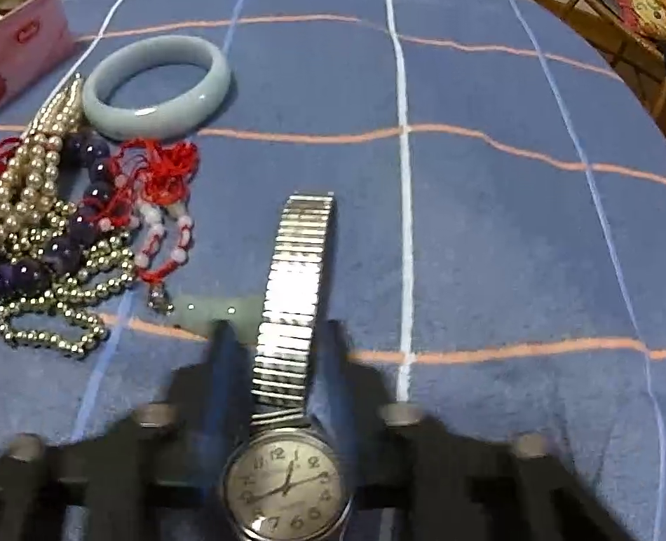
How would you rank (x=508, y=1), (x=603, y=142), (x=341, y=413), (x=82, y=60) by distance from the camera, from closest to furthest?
(x=341, y=413)
(x=603, y=142)
(x=82, y=60)
(x=508, y=1)

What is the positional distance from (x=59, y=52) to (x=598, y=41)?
5.478 feet

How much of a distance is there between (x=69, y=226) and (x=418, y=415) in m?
0.13

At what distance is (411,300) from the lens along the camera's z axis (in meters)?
0.14

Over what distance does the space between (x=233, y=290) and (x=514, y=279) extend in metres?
0.10

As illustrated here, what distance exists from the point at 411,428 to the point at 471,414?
1.90 inches

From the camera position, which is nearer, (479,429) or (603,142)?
(479,429)

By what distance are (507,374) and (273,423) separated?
7.0cm

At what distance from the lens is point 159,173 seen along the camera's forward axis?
0.15m

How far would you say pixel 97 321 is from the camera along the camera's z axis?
12.4cm

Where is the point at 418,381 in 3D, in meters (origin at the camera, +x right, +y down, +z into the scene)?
(0.026, 0.033, 0.125)

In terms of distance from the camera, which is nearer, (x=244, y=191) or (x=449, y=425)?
(x=449, y=425)

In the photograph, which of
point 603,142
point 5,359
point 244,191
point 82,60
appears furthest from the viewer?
point 82,60

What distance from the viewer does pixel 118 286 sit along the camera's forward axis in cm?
13.0

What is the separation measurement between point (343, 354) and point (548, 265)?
8.5cm

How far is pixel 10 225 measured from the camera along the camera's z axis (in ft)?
0.41

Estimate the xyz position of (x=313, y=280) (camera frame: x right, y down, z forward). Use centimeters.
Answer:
(-0.6, 0.3, 12.3)

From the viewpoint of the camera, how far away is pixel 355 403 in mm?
88

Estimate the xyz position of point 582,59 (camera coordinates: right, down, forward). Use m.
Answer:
(0.164, -0.125, 0.215)

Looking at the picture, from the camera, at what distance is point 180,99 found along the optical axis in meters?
0.16

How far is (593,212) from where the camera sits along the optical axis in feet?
0.51

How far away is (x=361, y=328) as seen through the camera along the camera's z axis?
0.13 metres

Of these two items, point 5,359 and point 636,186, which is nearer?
point 5,359
